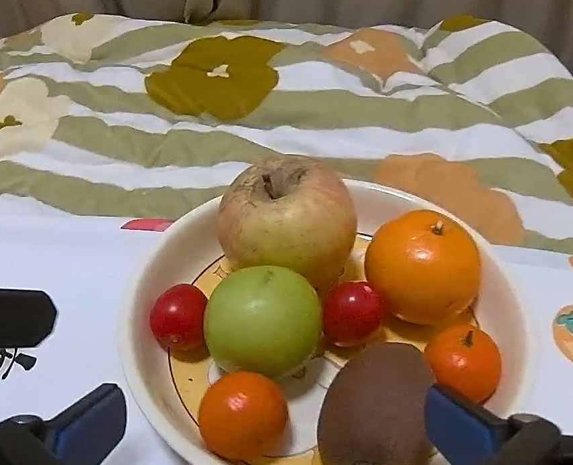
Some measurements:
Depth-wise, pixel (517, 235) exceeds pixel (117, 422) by 46.5 cm.
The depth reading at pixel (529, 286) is 28.8 cm.
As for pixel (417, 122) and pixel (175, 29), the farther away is pixel (175, 29).
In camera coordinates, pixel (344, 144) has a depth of 72.0 cm.
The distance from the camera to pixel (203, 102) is 82.9 cm.
